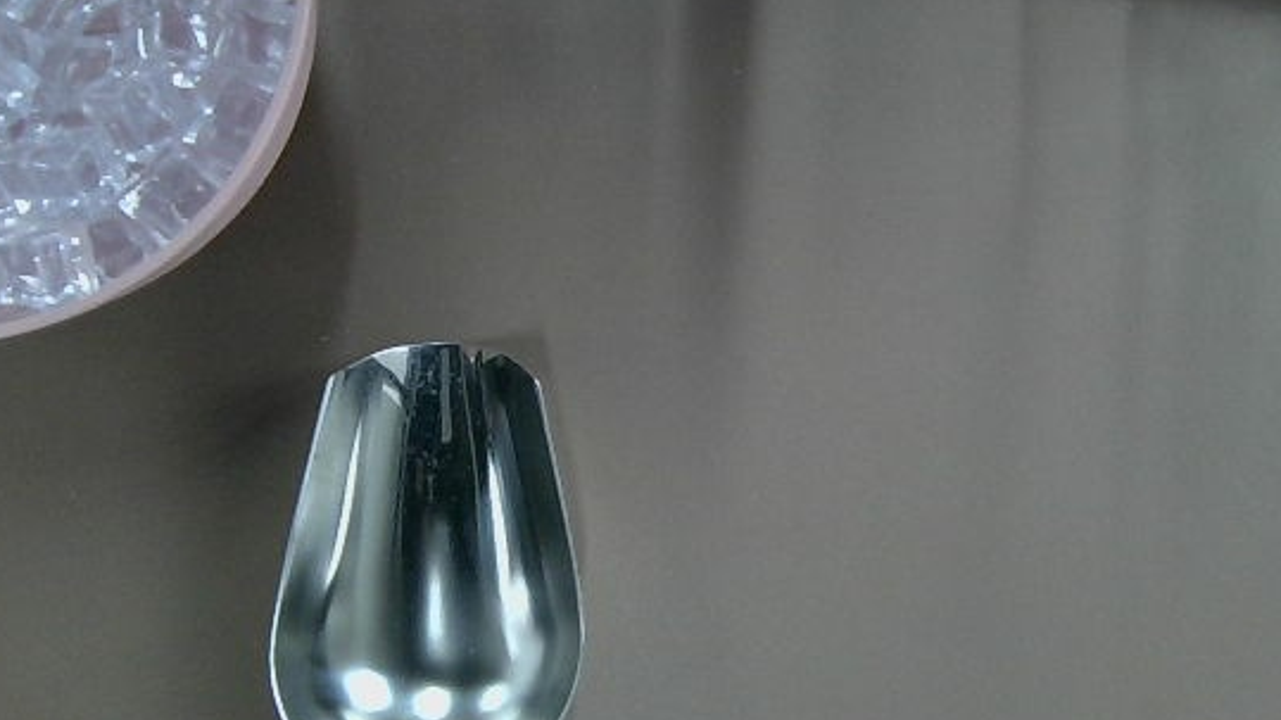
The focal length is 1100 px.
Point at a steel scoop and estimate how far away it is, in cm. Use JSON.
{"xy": [426, 583], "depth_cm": 35.4}
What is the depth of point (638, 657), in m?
0.392
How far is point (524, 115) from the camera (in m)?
0.384
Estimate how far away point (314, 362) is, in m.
0.379
